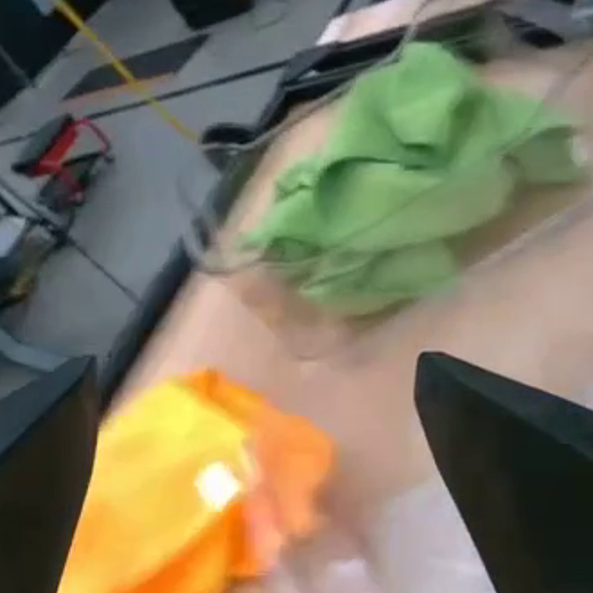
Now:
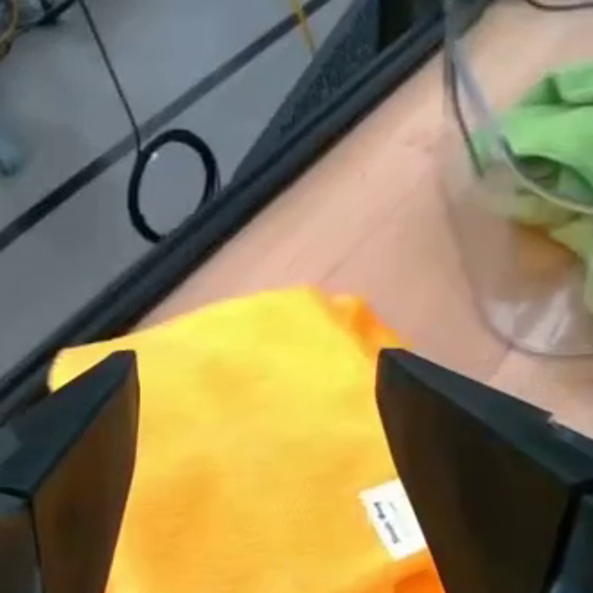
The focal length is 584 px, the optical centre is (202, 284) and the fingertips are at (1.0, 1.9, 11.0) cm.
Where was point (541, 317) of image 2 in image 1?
[316, 333]
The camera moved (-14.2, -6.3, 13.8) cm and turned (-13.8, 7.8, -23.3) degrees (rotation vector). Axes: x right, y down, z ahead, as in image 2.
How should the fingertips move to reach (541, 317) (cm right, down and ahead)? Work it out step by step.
Match in image 1: (316, 333)
Lens distortion: small
With the camera's turn undone = (316, 333) rotated by (13.8, -7.8, 23.3) degrees = (237, 220)
Parallax in x = 237 − 541 = -304 px
Pixels from centre = 237 − 202 = 35 px
Depth = (focal length × move right − pixels from centre × move ahead) / parallax = (584 × (-14.2) − 35 × 13.8) / (-304) = (-8292.8 − 483) / (-304) = -8775.8 / (-304) = 28.9 cm
Right of the camera ≈ 17.0 cm
Down from the camera ≈ 1.6 cm
Offset = (right, down, depth) − fingertips = (17.0, 1.6, 28.9) − (1.0, 1.9, 11.0) = (16.0, -0.3, 17.9) cm
Between the fingers? no
